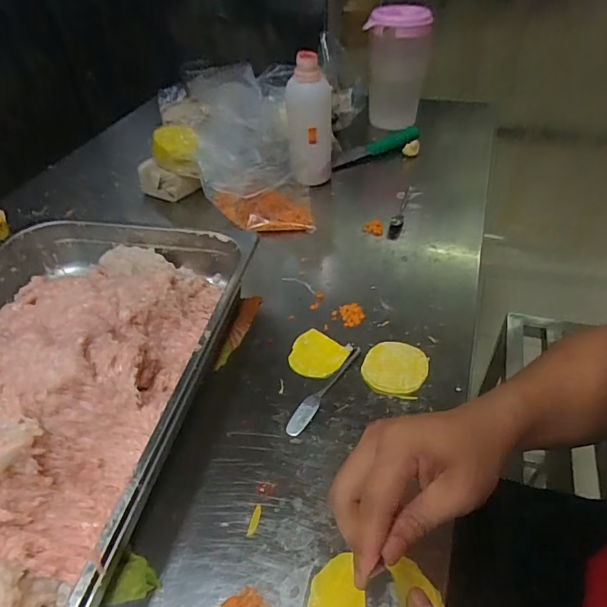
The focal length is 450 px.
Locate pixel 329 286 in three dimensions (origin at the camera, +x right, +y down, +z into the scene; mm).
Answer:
(64, -24, 1071)

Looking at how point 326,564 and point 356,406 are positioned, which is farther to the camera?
point 356,406

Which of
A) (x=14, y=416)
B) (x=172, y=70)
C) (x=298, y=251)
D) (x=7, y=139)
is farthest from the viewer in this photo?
(x=7, y=139)

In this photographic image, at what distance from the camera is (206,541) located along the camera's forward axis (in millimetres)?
354

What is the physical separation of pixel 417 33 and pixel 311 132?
0.35 m

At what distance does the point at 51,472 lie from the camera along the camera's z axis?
360mm

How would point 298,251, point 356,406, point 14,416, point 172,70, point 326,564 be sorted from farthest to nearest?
point 172,70, point 298,251, point 356,406, point 14,416, point 326,564

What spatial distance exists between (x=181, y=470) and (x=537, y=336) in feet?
2.44

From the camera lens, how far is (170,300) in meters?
0.51

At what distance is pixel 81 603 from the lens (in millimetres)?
260

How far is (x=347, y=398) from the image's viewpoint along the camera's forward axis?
471 mm

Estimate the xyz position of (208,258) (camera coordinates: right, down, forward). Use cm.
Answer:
(-12.9, -5.1, 65.0)

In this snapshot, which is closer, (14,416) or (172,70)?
(14,416)

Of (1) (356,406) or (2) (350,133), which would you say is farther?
(2) (350,133)

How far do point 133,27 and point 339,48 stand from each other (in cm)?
40.0

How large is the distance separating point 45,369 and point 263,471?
0.21 metres

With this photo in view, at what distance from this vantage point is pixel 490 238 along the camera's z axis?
2.13 m

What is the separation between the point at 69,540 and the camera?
34.1 cm

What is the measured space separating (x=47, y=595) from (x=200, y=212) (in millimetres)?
629

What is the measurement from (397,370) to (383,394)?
0.04 metres

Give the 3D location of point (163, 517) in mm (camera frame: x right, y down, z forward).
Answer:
(-124, 192, 373)

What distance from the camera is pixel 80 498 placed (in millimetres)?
367

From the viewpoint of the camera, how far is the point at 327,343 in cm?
53.6
